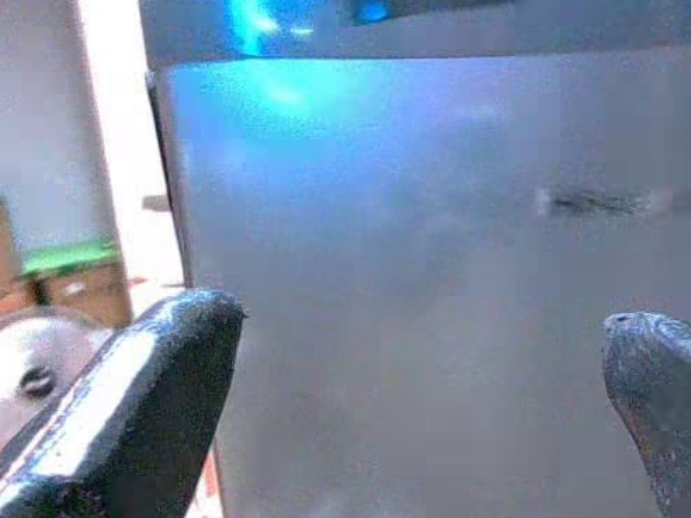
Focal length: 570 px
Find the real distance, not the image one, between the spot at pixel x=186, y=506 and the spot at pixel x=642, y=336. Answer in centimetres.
About 7.4 cm

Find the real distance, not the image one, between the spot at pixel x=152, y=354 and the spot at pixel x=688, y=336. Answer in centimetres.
About 7.5 cm

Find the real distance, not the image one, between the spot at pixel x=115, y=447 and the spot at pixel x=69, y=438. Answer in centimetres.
About 0.5 cm

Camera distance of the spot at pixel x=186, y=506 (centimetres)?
About 7.9 cm

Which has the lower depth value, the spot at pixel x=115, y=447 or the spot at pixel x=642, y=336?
The spot at pixel x=115, y=447

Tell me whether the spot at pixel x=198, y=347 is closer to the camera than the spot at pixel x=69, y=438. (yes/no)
No

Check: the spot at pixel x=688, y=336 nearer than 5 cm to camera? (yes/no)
No

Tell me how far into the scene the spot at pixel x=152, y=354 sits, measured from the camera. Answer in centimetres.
About 7.6 cm

